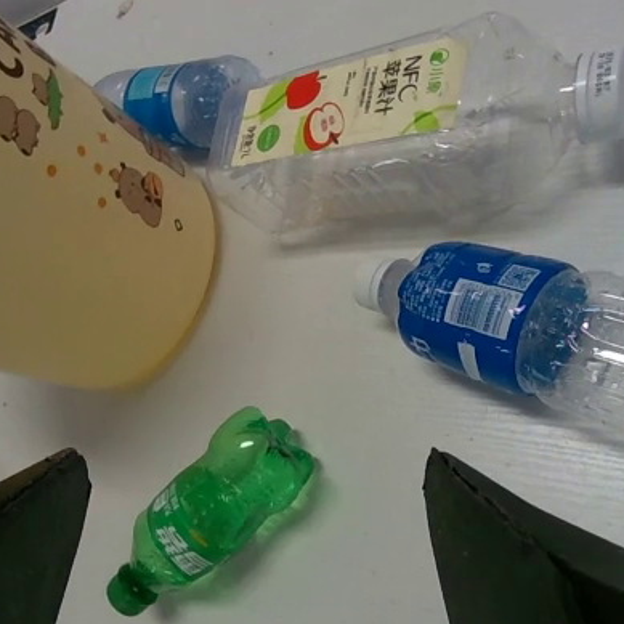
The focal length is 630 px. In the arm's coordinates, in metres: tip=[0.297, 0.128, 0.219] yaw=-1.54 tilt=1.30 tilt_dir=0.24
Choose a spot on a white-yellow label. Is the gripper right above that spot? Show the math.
White-yellow label: pixel (398, 92)
Going straight down, the gripper lands at: (521, 543)
Gap right in the picture: about -0.007 m
Gap up in the picture: about 0.213 m
Picture right, in the arm's axes = (cos(yaw), sin(yaw)) = (cos(-1.54), sin(-1.54)) = (0.031, -1.000)
Picture up, in the arm's axes = (-sin(yaw), cos(yaw)) = (1.000, 0.031)
Move = gap right * picture right + gap up * picture up = -0.007 * (0.031, -1.000) + 0.213 * (1.000, 0.031) = (0.213, 0.014) m
Target = tip + move = (0.297, 0.128) + (0.213, 0.014) = (0.510, 0.142) m
Length of the move = sqrt(0.213^2 + 0.014^2) = 0.213 m
Lined up (within 0.02 m)? 0.213 >= 0.02, so no
